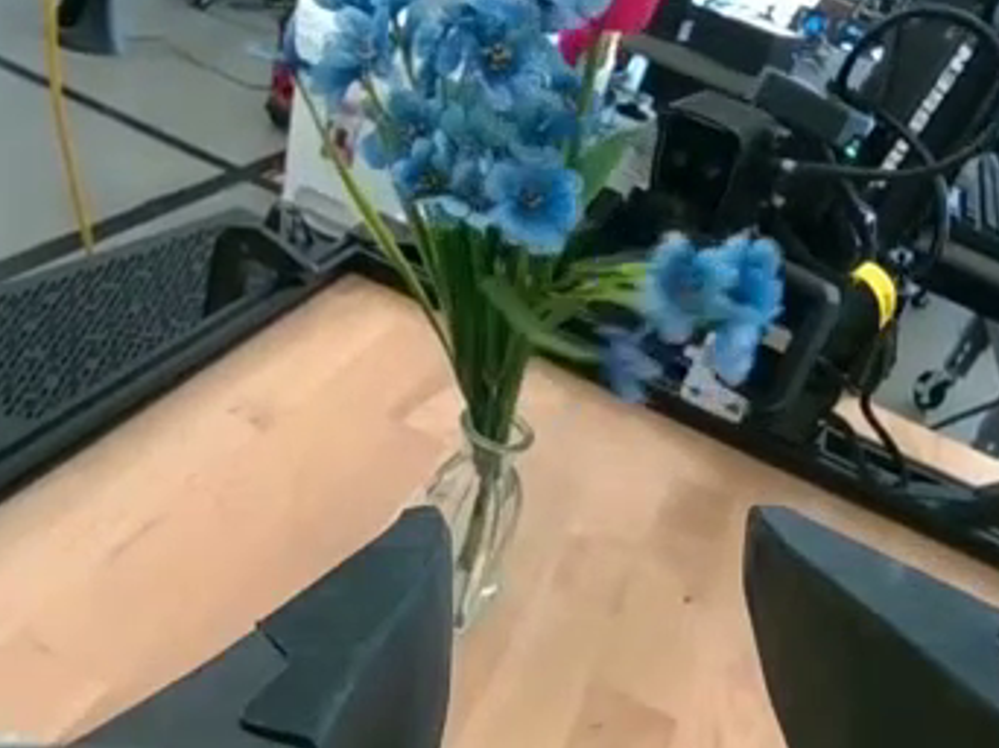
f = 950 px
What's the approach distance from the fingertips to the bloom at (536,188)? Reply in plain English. Looking down the gripper's axis, the fingertips are behind the bloom at (536,188) by 24.4 cm.
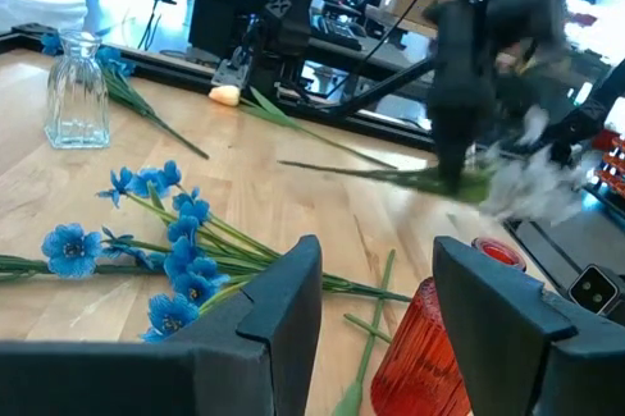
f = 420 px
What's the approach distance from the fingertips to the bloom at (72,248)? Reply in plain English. Looking down the gripper's axis, the fingertips are behind the bloom at (72,248) by 14.4 cm.
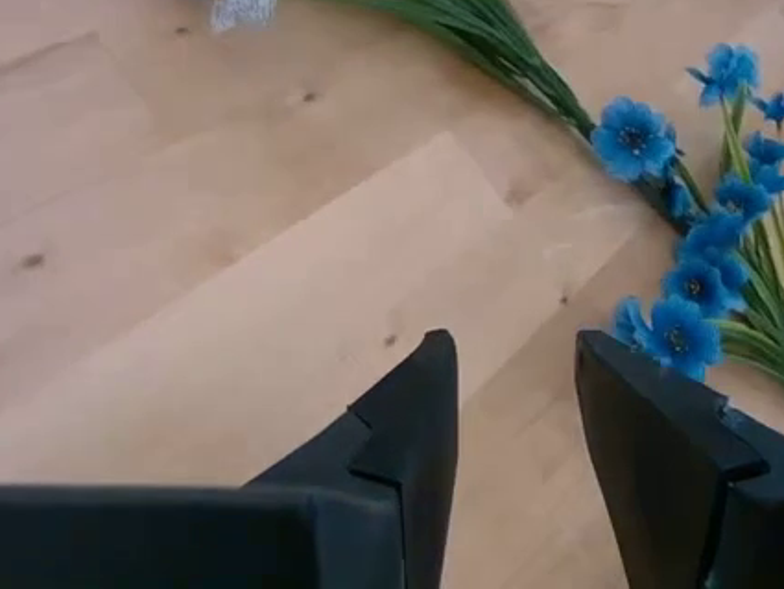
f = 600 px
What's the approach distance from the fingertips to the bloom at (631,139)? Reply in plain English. Looking down the gripper's axis, the fingertips are behind the bloom at (631,139) by 18.9 cm.
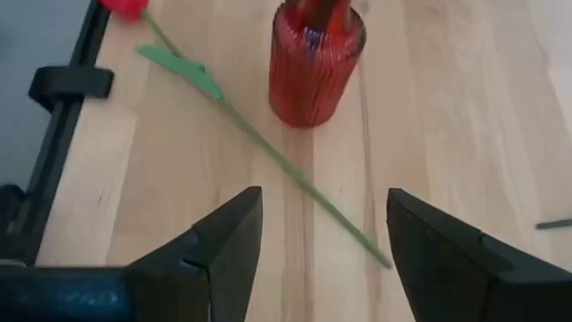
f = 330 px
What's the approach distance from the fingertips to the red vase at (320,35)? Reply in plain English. Looking down the gripper's axis, the fingertips are behind the red vase at (320,35) by 10.6 cm.
